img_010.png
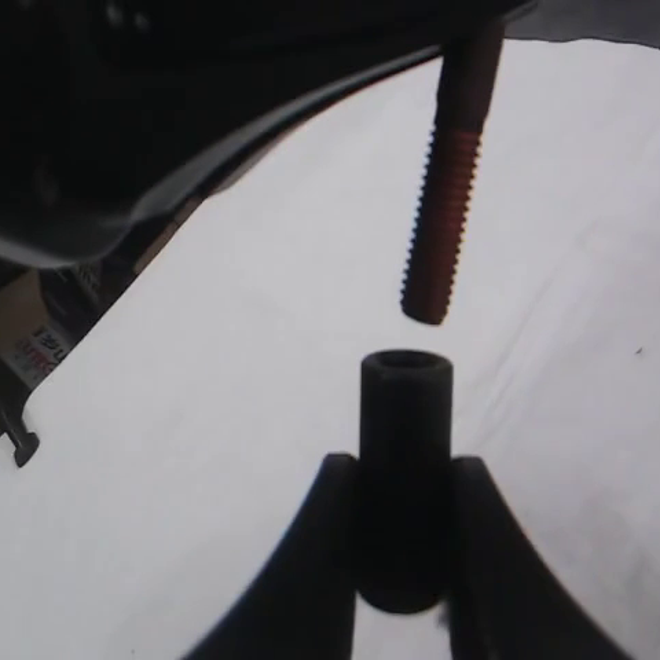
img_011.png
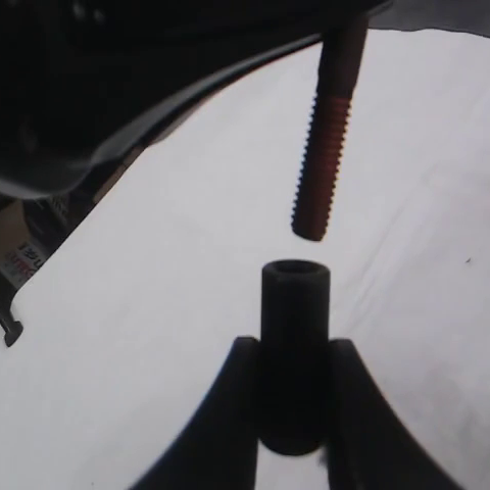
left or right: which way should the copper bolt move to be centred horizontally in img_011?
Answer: left
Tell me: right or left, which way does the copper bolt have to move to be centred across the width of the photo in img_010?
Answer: left
